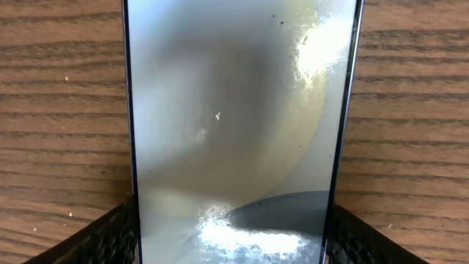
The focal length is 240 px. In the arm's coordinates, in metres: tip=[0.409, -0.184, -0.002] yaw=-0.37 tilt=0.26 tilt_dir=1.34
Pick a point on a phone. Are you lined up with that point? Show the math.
Phone: pixel (234, 110)
Spot straight below the gripper: (232, 216)
Gap right in the image ≈ 0.001 m
Gap up in the image ≈ 0.042 m
Image right, in the arm's axes = (cos(yaw), sin(yaw)) = (cos(-0.37), sin(-0.37)) = (0.932, -0.362)
Image up, in the arm's axes = (-sin(yaw), cos(yaw)) = (0.362, 0.932)
Move = gap right × image right + gap up × image up = 0.001 × (0.932, -0.362) + 0.042 × (0.362, 0.932) = (0.016, 0.039) m
Goal = tip + move = (0.409, -0.184) + (0.016, 0.039) = (0.425, -0.145) m
Distance to move = √(0.016² + 0.039²) = 0.042 m
Lined up (within 0.02 m)? 0.042 ≥ 0.02, so no
